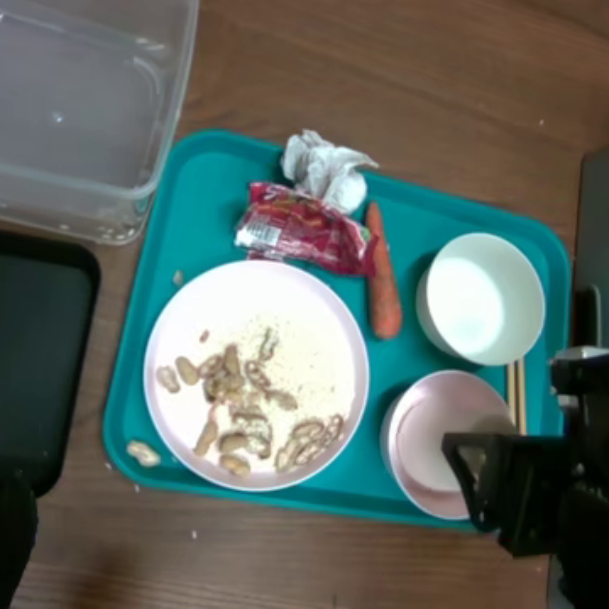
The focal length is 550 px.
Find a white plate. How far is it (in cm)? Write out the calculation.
Pixel: (249, 288)
Endpoints: (256, 261), (256, 491)
Span in the image = 491 - 261 = 230 px
True span ≈ 18.7 cm
Depth = focal length × true span / span in the image = 550 × 18.7 / 230 = 44.7 cm
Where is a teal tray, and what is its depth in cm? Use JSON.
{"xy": [219, 161], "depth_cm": 49.1}
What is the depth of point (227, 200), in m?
0.49
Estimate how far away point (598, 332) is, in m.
0.53
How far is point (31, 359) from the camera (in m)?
0.42
